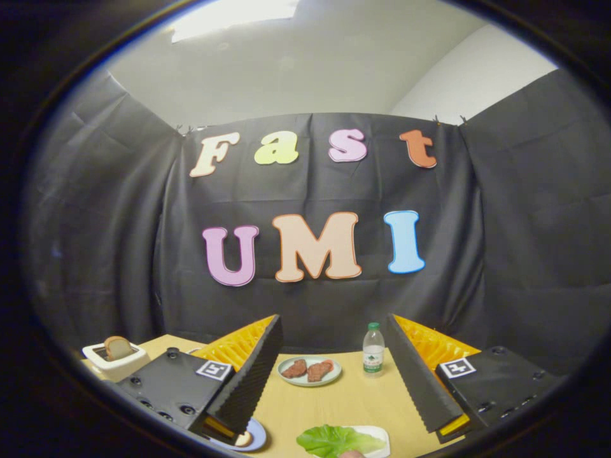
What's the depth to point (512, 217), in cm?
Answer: Somewhere near 56.4 cm.
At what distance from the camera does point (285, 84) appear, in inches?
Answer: Somewhere near 60.9 in.
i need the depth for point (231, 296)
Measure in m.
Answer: About 0.882 m.
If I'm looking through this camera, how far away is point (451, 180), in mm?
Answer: It's about 840 mm away.
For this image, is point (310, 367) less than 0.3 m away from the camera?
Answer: No.
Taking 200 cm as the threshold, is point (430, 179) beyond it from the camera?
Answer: No.
